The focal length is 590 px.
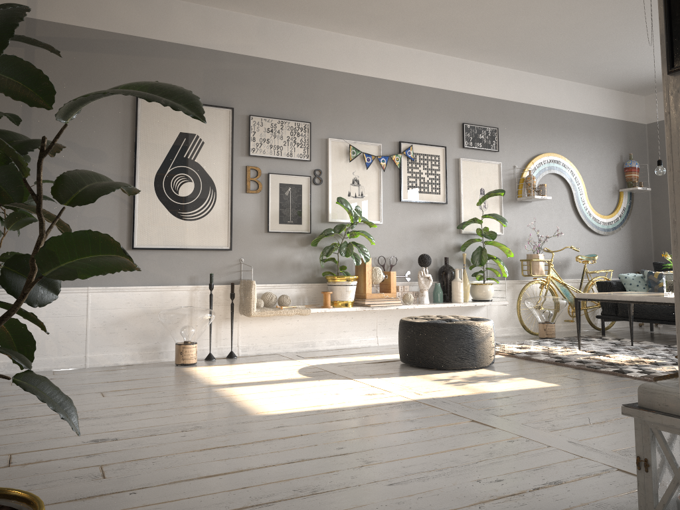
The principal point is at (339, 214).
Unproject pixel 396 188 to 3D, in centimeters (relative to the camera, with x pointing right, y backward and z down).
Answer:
(57, -585, -26)

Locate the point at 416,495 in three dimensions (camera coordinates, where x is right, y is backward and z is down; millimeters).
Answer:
(244, -1886, 900)

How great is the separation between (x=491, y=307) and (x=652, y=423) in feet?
15.5

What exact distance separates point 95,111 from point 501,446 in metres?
3.81

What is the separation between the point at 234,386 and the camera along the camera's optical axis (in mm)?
3673

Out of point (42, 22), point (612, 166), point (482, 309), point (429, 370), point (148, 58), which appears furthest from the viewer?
point (612, 166)

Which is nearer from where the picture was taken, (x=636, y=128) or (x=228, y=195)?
(x=228, y=195)

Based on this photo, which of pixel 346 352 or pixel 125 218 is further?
pixel 346 352

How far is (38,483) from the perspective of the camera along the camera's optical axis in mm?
2010

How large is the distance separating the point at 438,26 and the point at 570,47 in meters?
1.54

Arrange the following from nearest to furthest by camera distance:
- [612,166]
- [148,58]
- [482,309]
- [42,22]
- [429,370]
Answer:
[429,370]
[42,22]
[148,58]
[482,309]
[612,166]

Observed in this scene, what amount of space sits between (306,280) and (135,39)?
250cm

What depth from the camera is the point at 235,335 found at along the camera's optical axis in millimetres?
4965

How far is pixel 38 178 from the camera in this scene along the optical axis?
1025 mm

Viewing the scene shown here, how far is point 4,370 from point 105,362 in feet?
2.19

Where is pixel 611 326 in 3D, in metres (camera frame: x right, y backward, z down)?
(3.17, -6.84, 1.30)

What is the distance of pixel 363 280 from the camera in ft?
17.5

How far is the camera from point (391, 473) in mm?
2092

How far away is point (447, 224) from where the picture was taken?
20.0ft

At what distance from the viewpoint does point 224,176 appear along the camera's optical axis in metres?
5.01

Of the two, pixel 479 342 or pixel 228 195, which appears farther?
pixel 228 195

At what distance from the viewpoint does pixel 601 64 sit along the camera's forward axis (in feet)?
21.6

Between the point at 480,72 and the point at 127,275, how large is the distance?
427cm
